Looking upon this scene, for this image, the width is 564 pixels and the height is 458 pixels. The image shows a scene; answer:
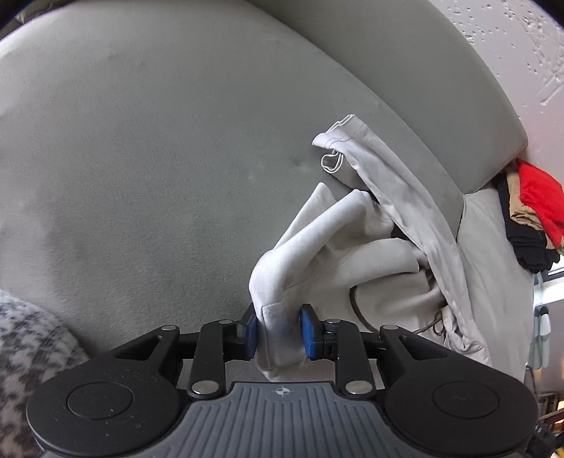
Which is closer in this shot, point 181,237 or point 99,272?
point 99,272

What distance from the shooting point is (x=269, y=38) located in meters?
0.292

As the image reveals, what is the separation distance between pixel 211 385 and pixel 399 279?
0.701ft

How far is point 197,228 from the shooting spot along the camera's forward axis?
0.520 feet

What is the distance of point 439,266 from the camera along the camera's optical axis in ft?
0.802

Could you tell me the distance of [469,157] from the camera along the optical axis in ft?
1.393

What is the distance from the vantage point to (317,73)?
312 millimetres

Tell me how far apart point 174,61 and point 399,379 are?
0.301 metres

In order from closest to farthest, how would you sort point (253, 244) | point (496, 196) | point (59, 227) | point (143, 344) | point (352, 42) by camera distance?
point (143, 344) < point (59, 227) < point (253, 244) < point (352, 42) < point (496, 196)

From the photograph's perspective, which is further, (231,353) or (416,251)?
(416,251)

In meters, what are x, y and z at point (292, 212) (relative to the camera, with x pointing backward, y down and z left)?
(-0.205, -0.032, -0.007)

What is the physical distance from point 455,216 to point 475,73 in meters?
0.305

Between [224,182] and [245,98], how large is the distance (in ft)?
0.364

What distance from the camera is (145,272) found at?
0.433ft

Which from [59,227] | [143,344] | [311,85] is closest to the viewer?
[143,344]

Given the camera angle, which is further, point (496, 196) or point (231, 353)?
point (496, 196)

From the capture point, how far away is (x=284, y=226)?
0.196 m

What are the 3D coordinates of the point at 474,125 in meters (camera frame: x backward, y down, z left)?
(-0.380, -0.261, -0.388)

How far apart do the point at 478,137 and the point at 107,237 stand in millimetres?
616

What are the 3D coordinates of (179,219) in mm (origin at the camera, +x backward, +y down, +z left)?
(-154, -21, 65)

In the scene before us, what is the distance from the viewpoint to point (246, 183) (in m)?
0.191

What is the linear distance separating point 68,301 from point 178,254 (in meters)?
0.074

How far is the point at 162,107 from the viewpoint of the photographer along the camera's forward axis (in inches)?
6.82
